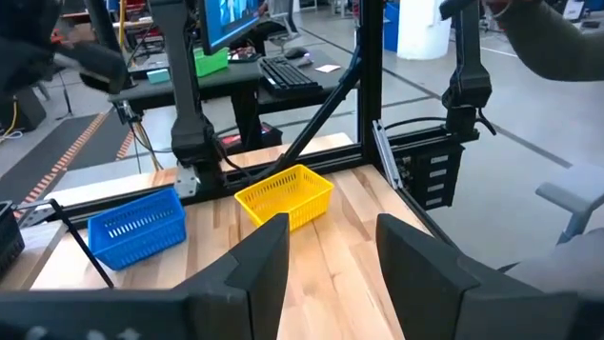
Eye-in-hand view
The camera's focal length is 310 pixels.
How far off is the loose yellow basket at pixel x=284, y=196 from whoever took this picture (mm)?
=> about 624 mm
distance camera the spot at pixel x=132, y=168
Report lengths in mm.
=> about 2486 mm
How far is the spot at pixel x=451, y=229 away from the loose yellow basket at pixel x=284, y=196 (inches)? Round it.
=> about 53 in
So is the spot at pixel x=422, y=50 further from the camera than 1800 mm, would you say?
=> yes
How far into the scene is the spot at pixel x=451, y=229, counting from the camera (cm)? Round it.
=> about 164 cm
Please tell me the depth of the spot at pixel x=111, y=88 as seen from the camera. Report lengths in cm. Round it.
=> about 31 cm
